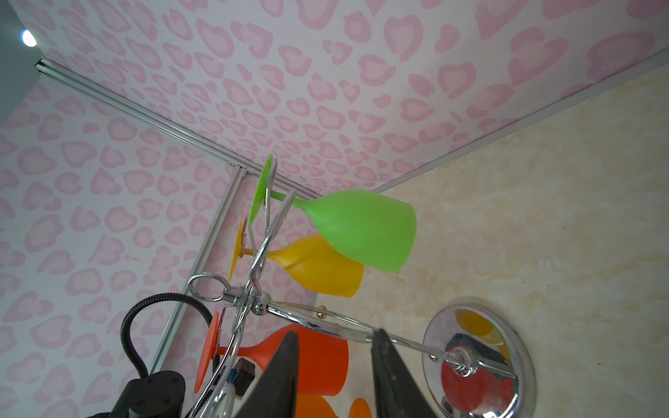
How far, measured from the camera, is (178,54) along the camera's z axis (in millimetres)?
515

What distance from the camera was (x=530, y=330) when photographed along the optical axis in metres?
0.285

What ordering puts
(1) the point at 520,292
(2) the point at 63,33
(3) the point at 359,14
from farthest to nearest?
1. (2) the point at 63,33
2. (3) the point at 359,14
3. (1) the point at 520,292

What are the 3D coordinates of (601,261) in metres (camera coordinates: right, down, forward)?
(0.292, 0.051, 0.253)

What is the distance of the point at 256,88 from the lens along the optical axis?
0.536 metres

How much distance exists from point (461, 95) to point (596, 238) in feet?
0.889

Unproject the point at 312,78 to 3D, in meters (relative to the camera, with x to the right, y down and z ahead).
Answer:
(-0.041, -0.247, 0.468)

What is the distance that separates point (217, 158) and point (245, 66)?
0.410m

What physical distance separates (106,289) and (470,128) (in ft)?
3.187

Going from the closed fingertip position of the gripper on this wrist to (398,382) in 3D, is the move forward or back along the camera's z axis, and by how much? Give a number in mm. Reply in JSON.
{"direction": "back", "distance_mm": 28}

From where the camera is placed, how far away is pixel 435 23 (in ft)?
1.075

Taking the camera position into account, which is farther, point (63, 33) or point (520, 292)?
point (63, 33)

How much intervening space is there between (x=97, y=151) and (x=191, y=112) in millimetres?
287

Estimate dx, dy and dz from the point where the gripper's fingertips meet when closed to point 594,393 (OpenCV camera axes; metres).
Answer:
(0.255, 0.115, 0.131)

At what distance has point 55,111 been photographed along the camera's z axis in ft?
2.128

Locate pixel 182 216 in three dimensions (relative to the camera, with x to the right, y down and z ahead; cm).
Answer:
(-47.7, 1.7, 74.5)

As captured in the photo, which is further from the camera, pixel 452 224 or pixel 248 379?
pixel 452 224

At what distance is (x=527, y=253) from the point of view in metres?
0.316

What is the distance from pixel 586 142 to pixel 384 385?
0.411m

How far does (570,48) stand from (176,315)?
0.972 metres

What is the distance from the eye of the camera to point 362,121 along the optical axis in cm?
52.9

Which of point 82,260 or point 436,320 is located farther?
point 82,260

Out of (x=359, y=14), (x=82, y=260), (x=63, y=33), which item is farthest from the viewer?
(x=82, y=260)

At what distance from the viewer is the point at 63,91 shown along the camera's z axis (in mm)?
662

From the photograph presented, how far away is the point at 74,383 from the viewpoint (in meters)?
0.577

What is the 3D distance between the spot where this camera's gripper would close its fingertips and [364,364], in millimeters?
489

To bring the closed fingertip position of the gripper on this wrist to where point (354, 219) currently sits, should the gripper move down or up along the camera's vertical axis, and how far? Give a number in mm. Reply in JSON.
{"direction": "up", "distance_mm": 42}
